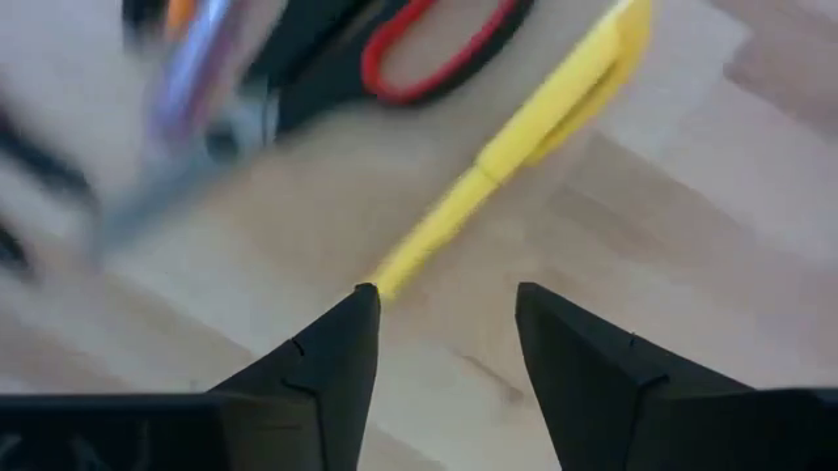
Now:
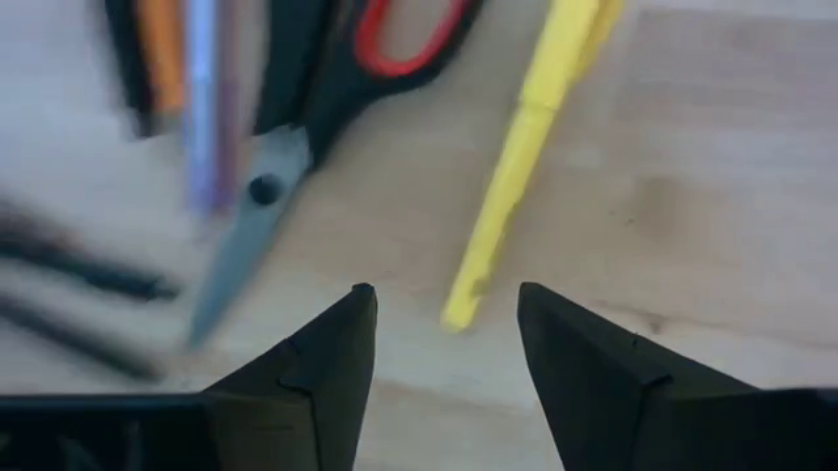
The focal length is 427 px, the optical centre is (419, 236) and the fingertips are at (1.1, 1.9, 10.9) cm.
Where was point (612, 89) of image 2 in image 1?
[549, 185]
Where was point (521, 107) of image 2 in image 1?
[473, 169]
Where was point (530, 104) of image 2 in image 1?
[482, 170]
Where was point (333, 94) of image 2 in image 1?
[321, 83]
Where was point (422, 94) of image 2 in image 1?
[397, 119]
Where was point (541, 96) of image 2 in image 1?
[492, 167]
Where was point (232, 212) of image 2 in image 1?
[181, 148]
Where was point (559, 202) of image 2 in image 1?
[470, 259]
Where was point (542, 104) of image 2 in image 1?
[490, 174]
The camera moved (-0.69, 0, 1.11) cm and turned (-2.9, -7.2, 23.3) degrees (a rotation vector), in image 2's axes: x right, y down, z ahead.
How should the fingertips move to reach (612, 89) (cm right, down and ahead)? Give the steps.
Same point in image 1: (549, 185)
Lens distortion: small
Without the rotation = (549, 185) rotated by (2.9, 7.2, -23.3) degrees = (573, 100)
Shift in x = 573 - 612 = -39 px
Pixels from centre = 573 - 419 = 154 px
Depth = (focal length · move right - pixels from centre · move ahead) / shift = (427 · (-0.69) - 154 · 1.11) / (-39) = (-294.63 - 170.94) / (-39) = -465.57 / (-39) = 11.9 cm
Right of the camera = (x - centre x) · depth / focal length = (612 - 419) · 11.9 / 427 = 5.4 cm
Down from the camera = (y - centre y) · depth / focal length = (89 - 236) · 11.9 / 427 = -4.1 cm
From the fingertips = (right, down, depth) - fingertips = (5.4, -4.1, 11.9) - (1.1, 1.9, 10.9) = (4.3, -6.0, 1.0) cm
Is that point where the fingertips would close? no
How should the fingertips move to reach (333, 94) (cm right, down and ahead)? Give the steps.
Same point in image 1: (321, 83)
Lens distortion: small
Without the rotation = (321, 83) rotated by (2.9, 7.2, -23.3) degrees = (318, 104)
Shift in x = 318 - 333 = -15 px
Pixels from centre = 318 - 419 = -101 px
Depth = (focal length · move right - pixels from centre · move ahead) / shift = (427 · (-0.69) - (-101) · 1.11) / (-15) = (-294.63 - (-112.11)) / (-15) = -182.52 / (-15) = 12.2 cm
Right of the camera = (x - centre x) · depth / focal length = (333 - 419) · 12.2 / 427 = -2.5 cm
Down from the camera = (y - centre y) · depth / focal length = (94 - 236) · 12.2 / 427 = -4.1 cm
From the fingertips = (right, down, depth) - fingertips = (-2.5, -4.1, 12.2) - (1.1, 1.9, 10.9) = (-3.6, -6.0, 1.3) cm
Is that point where the fingertips would close? no
